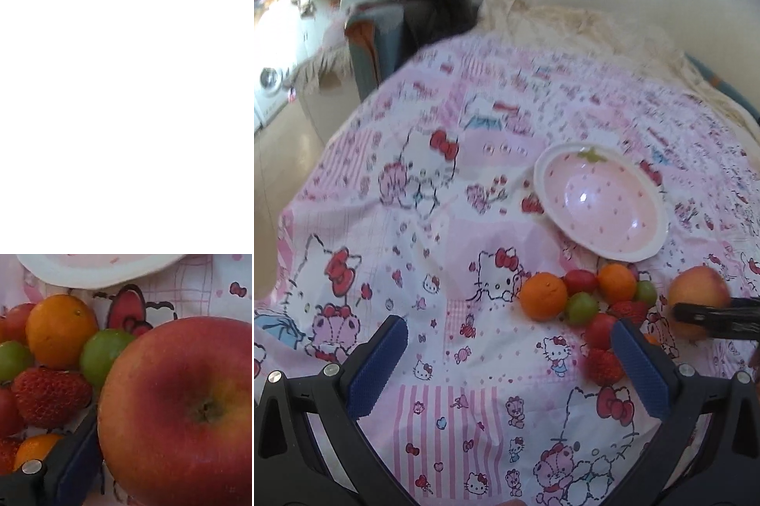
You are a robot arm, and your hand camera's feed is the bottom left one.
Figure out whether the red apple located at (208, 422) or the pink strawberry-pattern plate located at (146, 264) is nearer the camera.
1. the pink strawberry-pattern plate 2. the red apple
2
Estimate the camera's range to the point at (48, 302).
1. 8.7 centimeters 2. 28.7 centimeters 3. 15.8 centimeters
3
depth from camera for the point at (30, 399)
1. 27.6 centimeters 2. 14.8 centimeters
2
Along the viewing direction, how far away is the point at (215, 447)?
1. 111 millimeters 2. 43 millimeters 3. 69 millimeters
3
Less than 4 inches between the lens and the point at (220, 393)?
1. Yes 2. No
1
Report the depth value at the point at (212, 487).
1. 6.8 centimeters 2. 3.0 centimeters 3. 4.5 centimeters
1
